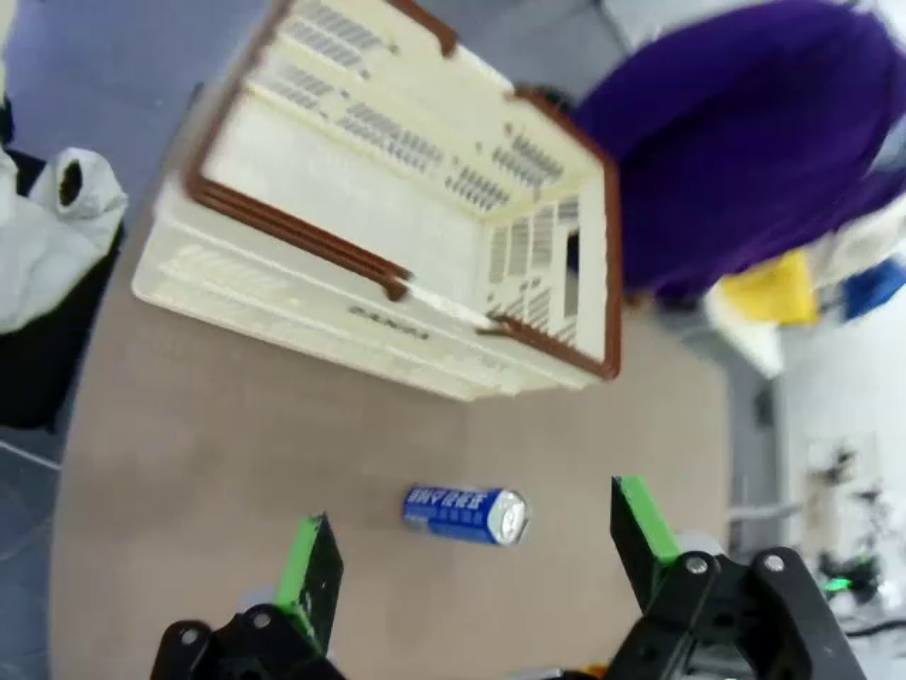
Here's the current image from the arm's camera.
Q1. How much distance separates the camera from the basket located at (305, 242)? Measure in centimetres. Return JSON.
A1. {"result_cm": 26.4}

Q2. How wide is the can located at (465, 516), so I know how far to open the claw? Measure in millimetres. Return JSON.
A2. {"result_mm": 47}

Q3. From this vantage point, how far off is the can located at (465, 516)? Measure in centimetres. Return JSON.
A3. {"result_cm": 43.4}

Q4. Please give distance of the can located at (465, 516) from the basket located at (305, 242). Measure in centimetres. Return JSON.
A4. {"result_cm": 27.6}

